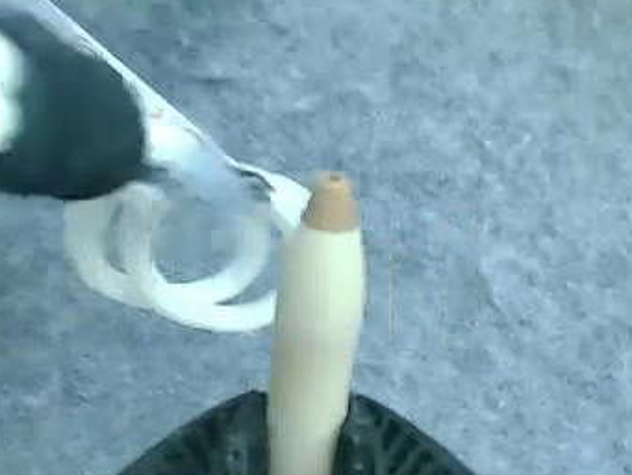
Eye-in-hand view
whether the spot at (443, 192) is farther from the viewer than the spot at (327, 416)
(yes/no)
yes

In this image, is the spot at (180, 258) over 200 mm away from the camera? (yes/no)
yes

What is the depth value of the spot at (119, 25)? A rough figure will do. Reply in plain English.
Roughly 236 mm.

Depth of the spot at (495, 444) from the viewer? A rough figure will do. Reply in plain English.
Roughly 231 mm from the viewpoint.

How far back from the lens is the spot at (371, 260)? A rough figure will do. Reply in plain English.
I'd say 233 mm.

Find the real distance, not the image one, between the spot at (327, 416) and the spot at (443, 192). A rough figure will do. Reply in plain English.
Just about 128 mm.

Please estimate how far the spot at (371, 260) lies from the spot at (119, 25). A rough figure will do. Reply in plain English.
It comes to 96 mm.

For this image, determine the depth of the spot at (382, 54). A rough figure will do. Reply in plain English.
The spot at (382, 54) sits about 232 mm away.

